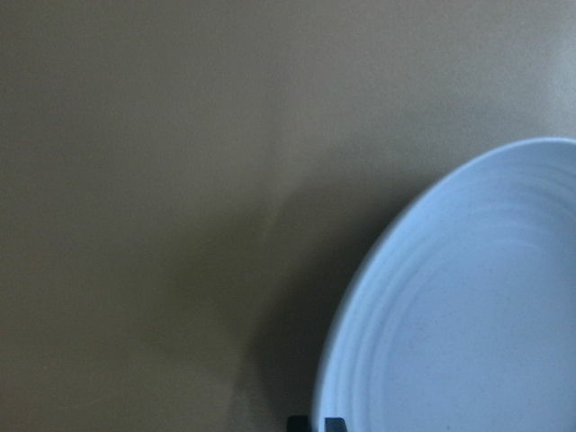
i need the depth for the spot at pixel 334,269
(in cm)
Answer:
18.7 centimetres.
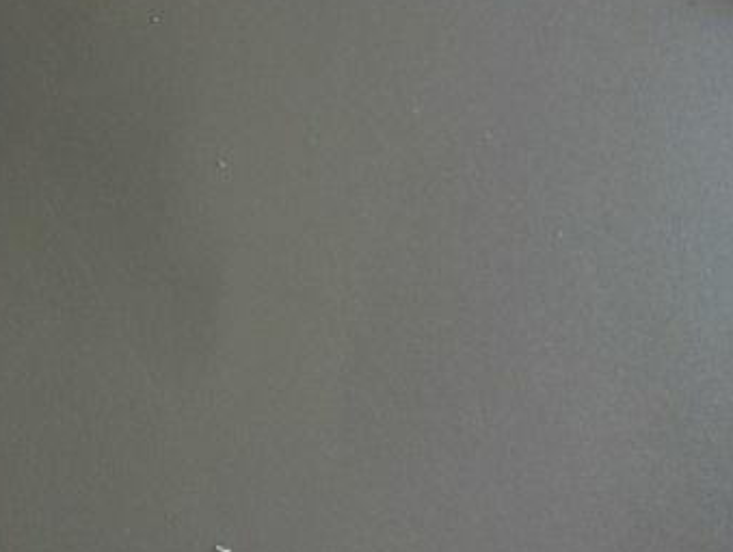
i need the depth for the spot at pixel 664,477
(in cm)
Answer:
27.0 centimetres.
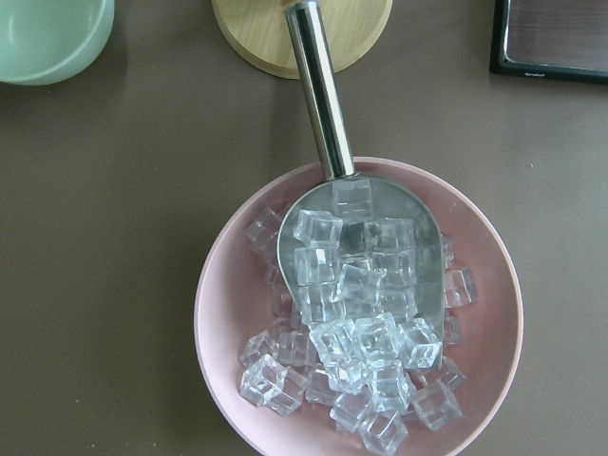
i need the depth for the spot at pixel 226,273
(in cm)
Answer:
29.4 centimetres.
